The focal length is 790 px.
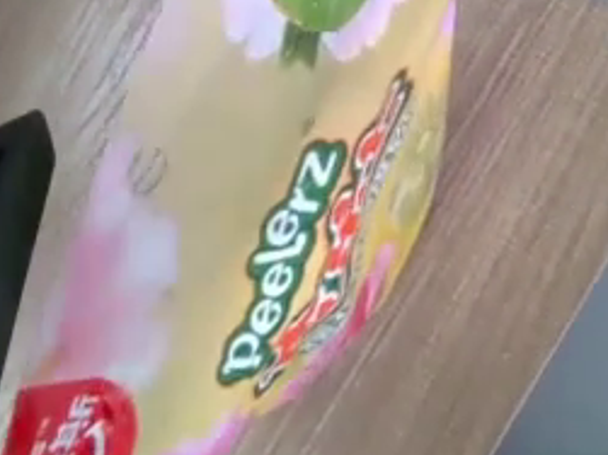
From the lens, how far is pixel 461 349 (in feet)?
1.059

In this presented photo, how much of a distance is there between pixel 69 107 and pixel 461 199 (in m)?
0.164

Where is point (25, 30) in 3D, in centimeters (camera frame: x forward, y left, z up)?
(31.9, 11.5, 8.2)

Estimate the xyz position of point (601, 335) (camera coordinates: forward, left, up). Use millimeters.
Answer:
(1099, -407, -147)

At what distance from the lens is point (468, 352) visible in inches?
12.68

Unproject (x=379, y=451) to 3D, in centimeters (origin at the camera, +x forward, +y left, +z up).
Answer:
(32.6, -3.0, -9.0)

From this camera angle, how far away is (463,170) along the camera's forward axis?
0.319m

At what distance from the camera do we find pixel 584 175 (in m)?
0.315

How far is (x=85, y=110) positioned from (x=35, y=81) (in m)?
0.025

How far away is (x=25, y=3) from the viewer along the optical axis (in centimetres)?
31.9

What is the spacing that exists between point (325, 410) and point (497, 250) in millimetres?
95

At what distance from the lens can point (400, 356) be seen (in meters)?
0.325

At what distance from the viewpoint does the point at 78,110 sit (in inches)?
12.51

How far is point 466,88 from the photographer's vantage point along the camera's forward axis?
1.028 ft

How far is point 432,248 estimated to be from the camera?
32.0 cm

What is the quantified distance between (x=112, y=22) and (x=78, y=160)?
0.192 feet
